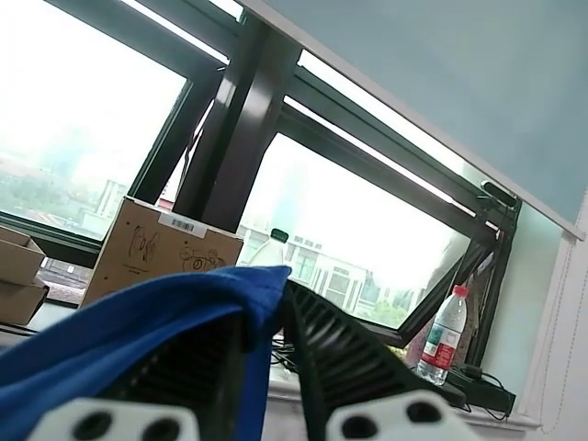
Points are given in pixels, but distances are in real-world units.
Measure the spot at pixel [549, 419] to the spot at pixel [564, 88], straight line. Answer: ~100.6 centimetres
Estimate the real-world distance between the spot at pixel [123, 126] and the spot at pixel [535, 87]. Answer: ~110.7 centimetres
What is the distance between the camera and the spot at pixel [123, 126]? Answer: ~87.3 centimetres
Seen from the camera, which is farther off, the spot at pixel [430, 73] or the spot at pixel [535, 87]? Answer: The spot at pixel [535, 87]
